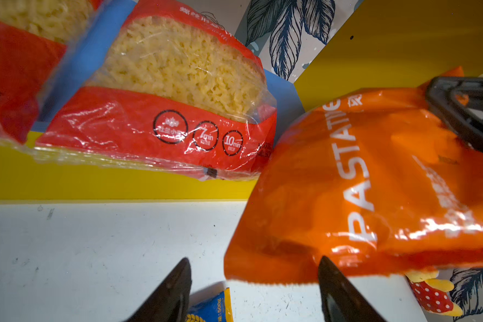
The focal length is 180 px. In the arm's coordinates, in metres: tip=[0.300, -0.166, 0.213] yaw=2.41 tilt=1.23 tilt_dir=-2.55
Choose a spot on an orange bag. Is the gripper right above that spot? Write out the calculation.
Orange bag: at (373, 192)
Spot straight below the gripper: (232, 271)
Error right in the image ≈ 0.051 m
Error up in the image ≈ 0.032 m
Image right, in the arm's axes = (cos(yaw), sin(yaw)) = (cos(2.41), sin(2.41)) = (-0.744, 0.668)
Image up, in the arm's axes = (-sin(yaw), cos(yaw)) = (-0.668, -0.744)
Move = error right × image right + error up × image up = 0.051 × (-0.744, 0.668) + 0.032 × (-0.668, -0.744) = (-0.059, 0.010) m
New position = tip + move = (0.300, -0.166) + (-0.059, 0.010) = (0.241, -0.156) m
Distance to move = √((-0.059)² + 0.010²) = 0.060 m
Lined up (within 0.02 m)? 0.060 ≥ 0.02, so no
